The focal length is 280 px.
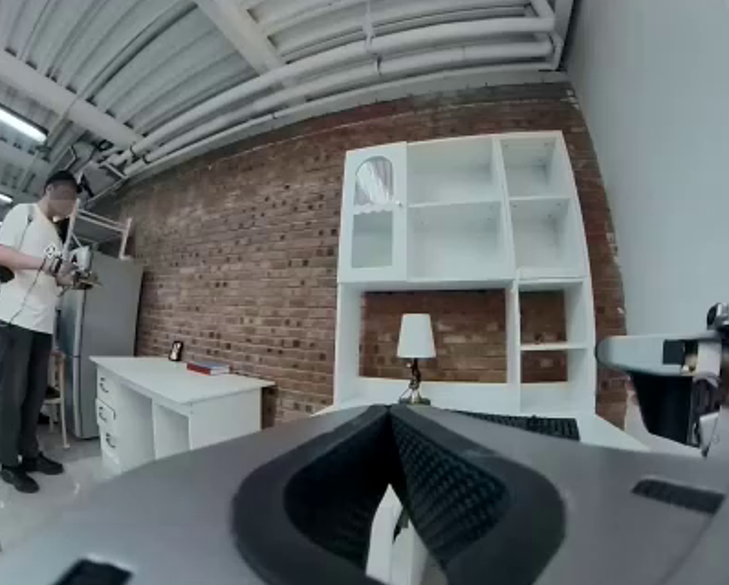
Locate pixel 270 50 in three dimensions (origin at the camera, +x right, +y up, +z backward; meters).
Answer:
(-0.667, 1.609, -1.440)

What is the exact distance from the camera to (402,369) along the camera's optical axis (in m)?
1.34

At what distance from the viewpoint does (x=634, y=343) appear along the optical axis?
0.17 m

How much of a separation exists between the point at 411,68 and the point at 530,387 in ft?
5.81

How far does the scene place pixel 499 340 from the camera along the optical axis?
1.21 metres

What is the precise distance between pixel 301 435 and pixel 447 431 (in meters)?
0.05

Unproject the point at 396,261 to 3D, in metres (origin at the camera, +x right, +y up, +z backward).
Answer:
(0.127, 0.123, -1.086)

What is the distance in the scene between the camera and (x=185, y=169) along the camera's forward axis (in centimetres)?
220.9

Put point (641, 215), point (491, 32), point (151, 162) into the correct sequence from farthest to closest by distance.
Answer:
1. point (151, 162)
2. point (491, 32)
3. point (641, 215)

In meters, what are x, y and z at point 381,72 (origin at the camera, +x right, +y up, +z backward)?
(0.082, 1.252, -1.307)

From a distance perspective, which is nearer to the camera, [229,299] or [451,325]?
[451,325]

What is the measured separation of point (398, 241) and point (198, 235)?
1708 mm

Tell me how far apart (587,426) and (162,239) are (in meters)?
3.05

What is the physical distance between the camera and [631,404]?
0.92 meters

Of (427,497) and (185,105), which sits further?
(185,105)

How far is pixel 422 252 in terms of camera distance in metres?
1.31

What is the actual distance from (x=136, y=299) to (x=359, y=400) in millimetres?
2171

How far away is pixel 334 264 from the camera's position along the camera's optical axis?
154.2 centimetres

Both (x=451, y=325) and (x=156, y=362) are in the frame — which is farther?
(x=156, y=362)

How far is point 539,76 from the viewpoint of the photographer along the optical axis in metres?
1.24

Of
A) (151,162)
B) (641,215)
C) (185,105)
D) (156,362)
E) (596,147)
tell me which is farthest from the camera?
(151,162)

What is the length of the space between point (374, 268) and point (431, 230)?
1.313 feet

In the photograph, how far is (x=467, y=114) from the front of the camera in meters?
1.39
